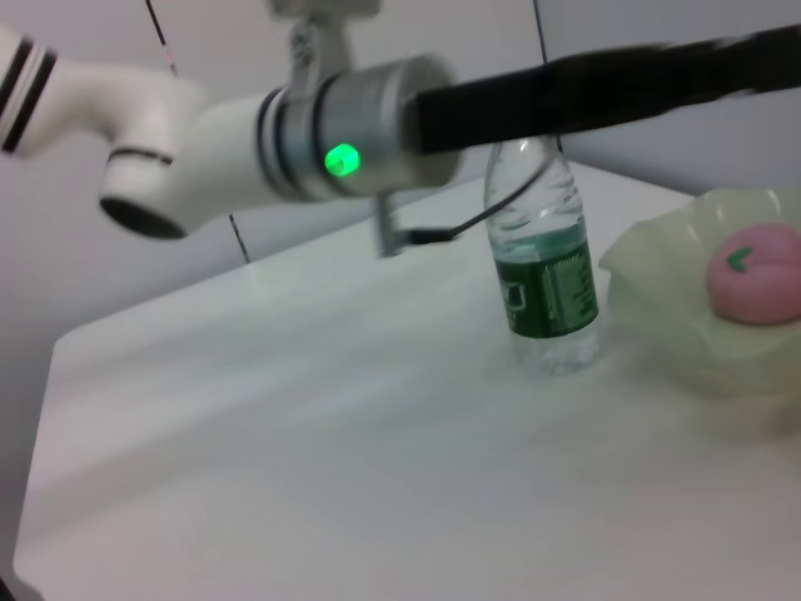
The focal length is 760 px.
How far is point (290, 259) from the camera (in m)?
0.843
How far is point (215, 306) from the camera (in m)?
0.774
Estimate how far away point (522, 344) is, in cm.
50.2
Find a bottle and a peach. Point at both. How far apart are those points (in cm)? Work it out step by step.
Bottle: at (547, 269), depth ≈ 46.3 cm
Peach: at (754, 269), depth ≈ 46.9 cm
Gap in the image plane ≈ 12.7 cm
Depth gap = 46.9 - 46.3 = 0.6 cm
Straight-line distance = sqrt(gap in the image plane^2 + depth gap^2) = sqrt(12.7^2 + 0.6^2) = 12.7 cm
